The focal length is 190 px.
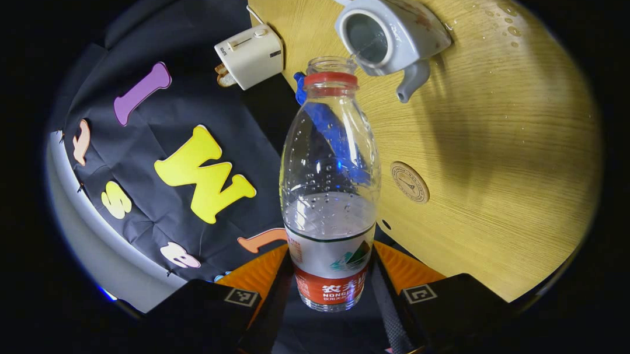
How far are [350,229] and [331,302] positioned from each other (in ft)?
0.264

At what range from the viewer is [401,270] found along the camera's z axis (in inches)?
3.50

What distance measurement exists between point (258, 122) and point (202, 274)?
3.218ft

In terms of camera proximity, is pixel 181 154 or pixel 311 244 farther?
pixel 181 154

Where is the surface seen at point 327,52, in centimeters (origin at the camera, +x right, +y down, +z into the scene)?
(1.5, -24.4, 25.4)

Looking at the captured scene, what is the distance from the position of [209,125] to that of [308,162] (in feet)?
2.092

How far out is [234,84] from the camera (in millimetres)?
547

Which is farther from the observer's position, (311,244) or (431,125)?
(431,125)

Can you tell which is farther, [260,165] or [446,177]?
[260,165]

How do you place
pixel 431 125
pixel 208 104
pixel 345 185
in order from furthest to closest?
1. pixel 208 104
2. pixel 431 125
3. pixel 345 185

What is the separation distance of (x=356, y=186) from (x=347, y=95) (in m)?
0.054

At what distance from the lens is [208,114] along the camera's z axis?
0.552m

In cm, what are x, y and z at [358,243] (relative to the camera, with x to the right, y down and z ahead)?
(2.3, 4.2, 9.6)

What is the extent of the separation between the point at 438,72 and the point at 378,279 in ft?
0.619

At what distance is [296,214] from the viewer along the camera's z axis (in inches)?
3.76

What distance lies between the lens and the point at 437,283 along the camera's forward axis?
62mm

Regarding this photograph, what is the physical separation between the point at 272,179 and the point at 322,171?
23.31 inches

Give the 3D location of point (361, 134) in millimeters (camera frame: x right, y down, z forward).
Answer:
(23, -24, 89)

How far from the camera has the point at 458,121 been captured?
13.0 centimetres

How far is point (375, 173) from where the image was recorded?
9.4 centimetres

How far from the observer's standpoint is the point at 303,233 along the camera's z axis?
9.5cm

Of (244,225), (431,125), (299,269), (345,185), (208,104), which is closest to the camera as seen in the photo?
(345,185)

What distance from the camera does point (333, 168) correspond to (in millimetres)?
86
